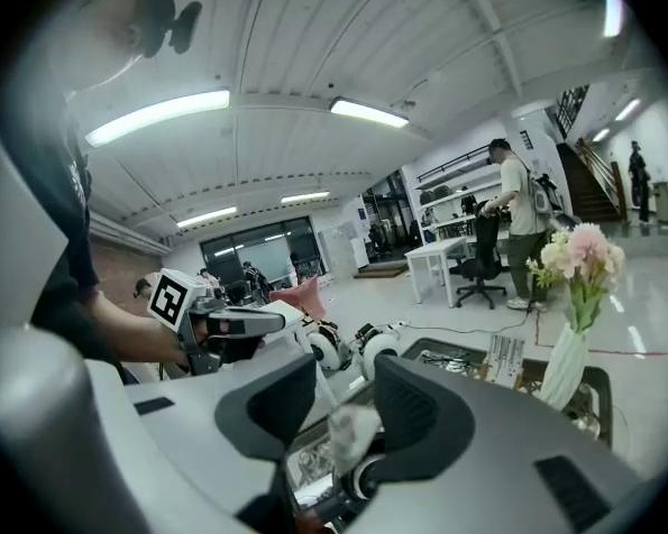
Question: How far away does point column 336, row 318 sit from the point where this was shot? Answer in a sentence.
Answer: Point column 336, row 318 appears at a camera distance of 2.73 meters.

Question: i need the depth for point column 384, row 338
Answer in a sentence.
Answer: In camera coordinates, point column 384, row 338 has a depth of 1.05 meters.

Question: Compare the depth of point column 430, row 126 and point column 500, row 269. Which is farther? Answer in a sentence.
Answer: Depth comparison of point column 430, row 126 and point column 500, row 269: the farther is point column 430, row 126.

Question: Work out how far point column 338, row 315 is from the camera's viewpoint. Answer in a sentence.
Answer: Point column 338, row 315 lies at roughly 2.79 meters from the camera.

